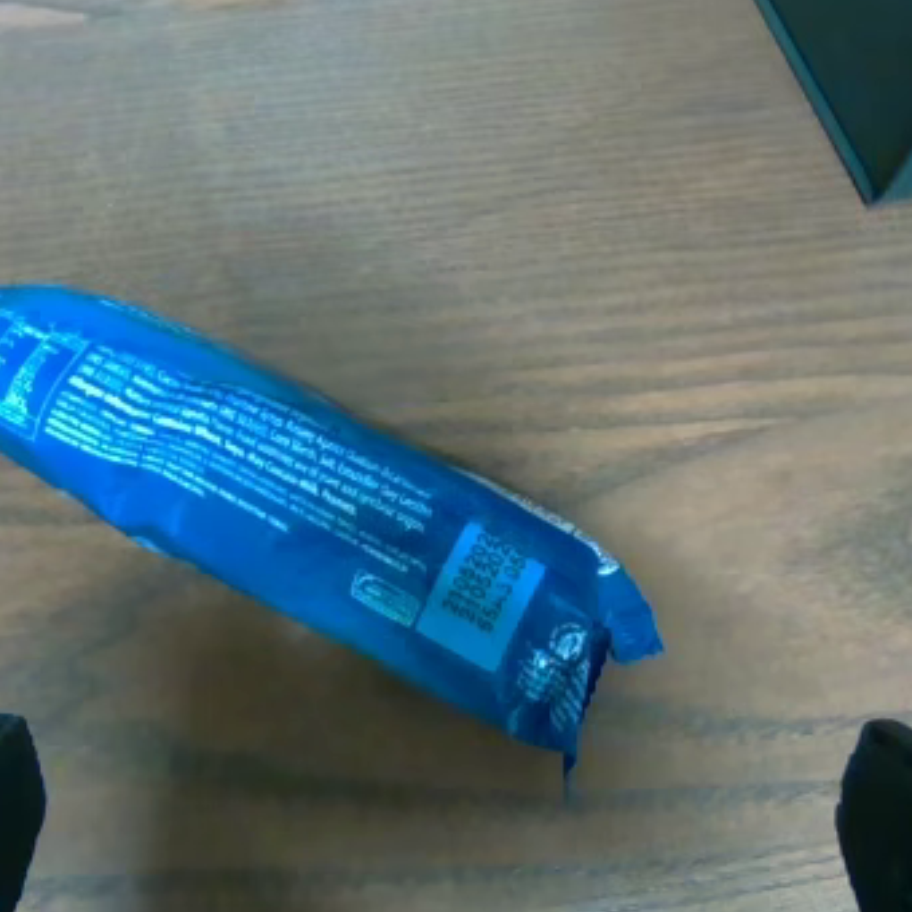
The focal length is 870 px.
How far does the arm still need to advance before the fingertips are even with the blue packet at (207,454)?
approximately 0.087 m
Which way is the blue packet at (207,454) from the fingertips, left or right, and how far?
0.045 m to the left
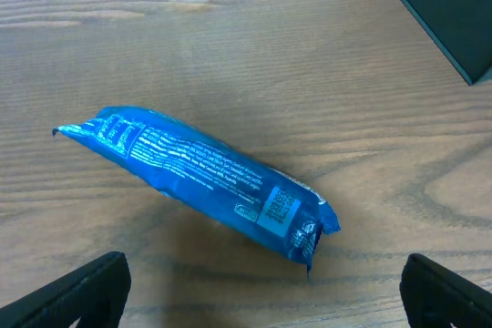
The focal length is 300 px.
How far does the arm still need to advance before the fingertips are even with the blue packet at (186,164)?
approximately 0.087 m
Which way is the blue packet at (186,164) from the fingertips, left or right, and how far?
0.045 m to the left
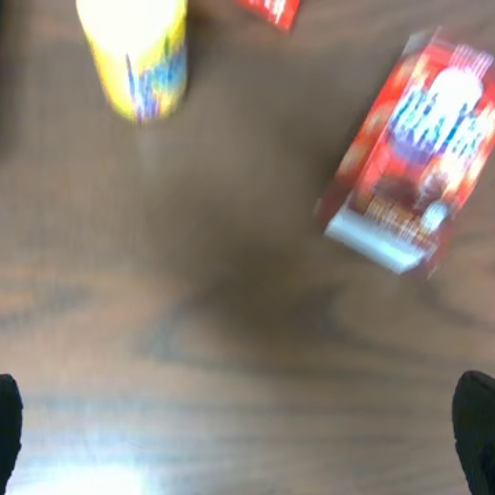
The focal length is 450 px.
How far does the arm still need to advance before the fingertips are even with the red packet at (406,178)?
approximately 0.178 m
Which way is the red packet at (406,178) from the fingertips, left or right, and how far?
0.100 m to the right
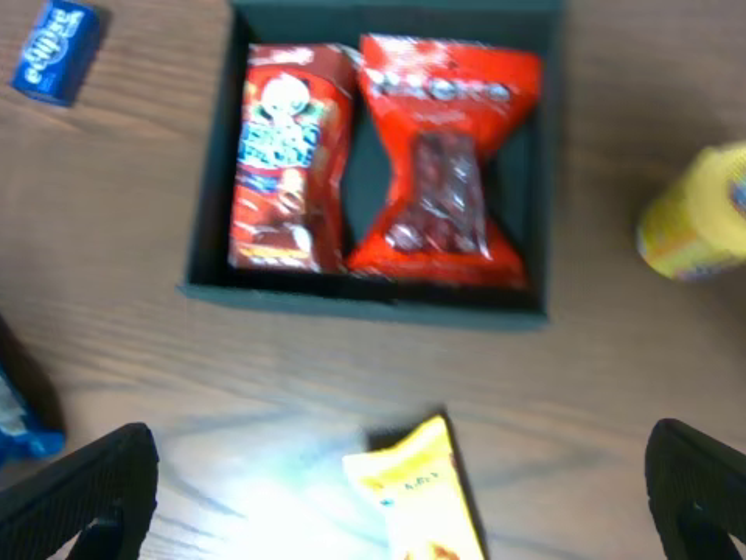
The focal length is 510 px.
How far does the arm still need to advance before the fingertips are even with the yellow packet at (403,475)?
approximately 0.148 m
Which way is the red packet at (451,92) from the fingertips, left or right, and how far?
0.034 m to the right
